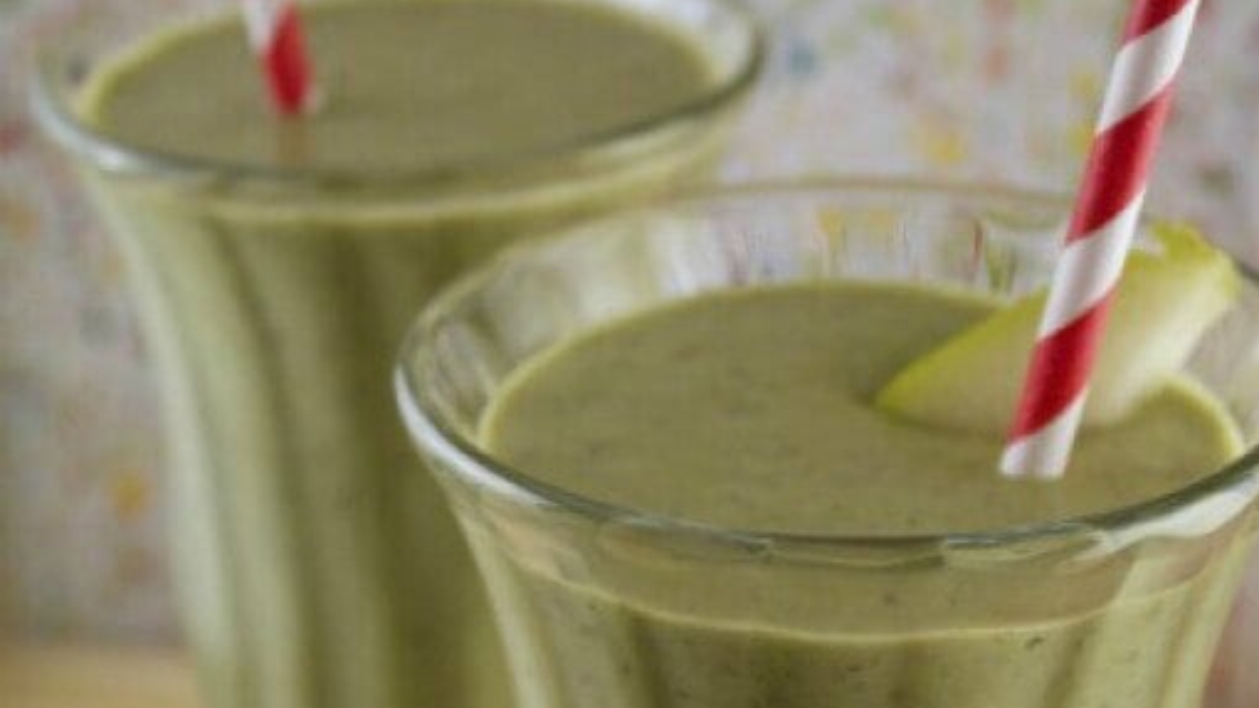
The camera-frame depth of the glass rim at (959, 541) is 34.1 cm.
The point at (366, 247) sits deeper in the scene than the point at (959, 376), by 6.1 cm.
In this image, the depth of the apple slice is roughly 37.5 cm.
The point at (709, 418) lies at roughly 37.9 cm from the camera.
